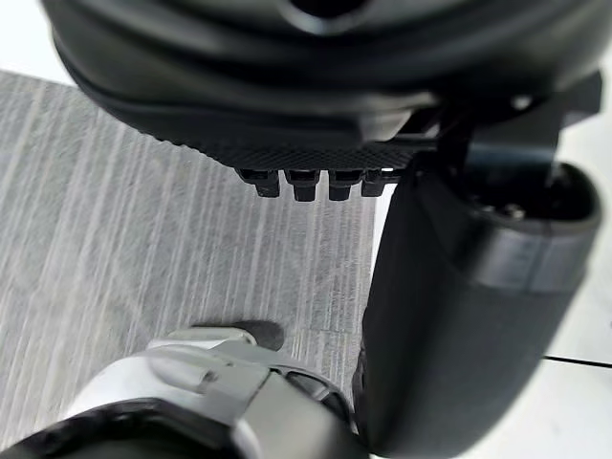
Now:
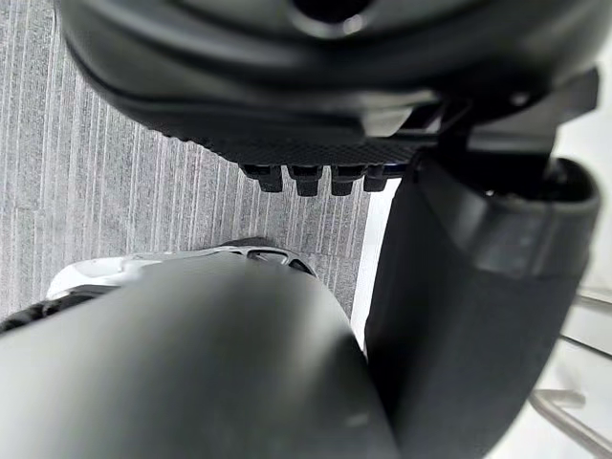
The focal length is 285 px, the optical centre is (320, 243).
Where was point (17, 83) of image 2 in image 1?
[41, 167]
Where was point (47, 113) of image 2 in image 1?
[69, 196]
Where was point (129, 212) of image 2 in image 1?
[139, 293]
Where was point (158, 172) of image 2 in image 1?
[175, 253]
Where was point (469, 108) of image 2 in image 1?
on the gripper
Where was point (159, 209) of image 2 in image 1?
[171, 290]
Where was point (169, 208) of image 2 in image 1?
[182, 288]
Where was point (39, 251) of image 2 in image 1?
[26, 338]
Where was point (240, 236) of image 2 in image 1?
[251, 315]
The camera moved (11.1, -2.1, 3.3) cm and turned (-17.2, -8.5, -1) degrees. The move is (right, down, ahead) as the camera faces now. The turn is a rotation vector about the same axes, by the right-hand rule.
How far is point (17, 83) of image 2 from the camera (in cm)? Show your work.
Match in image 1: (41, 167)
Lens distortion: too large to triangulate
Depth ≈ 50.4 cm
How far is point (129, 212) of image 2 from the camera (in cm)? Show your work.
Match in image 1: (139, 293)
Lens distortion: small
Corrected for the turn = (139, 293) rotated by (17.2, 8.5, 1) degrees = (194, 204)
Shift in x = 194 − 129 = 65 px
Pixels from centre = 194 − 320 = -126 px
Depth = (focal length × move right − pixels from centre × move ahead) / shift = (285 × 11.1 − (-126) × 3.3) / 65 = (3163.5 − (-415.8)) / 65 = 3579.3 / 65 = 55.1 cm
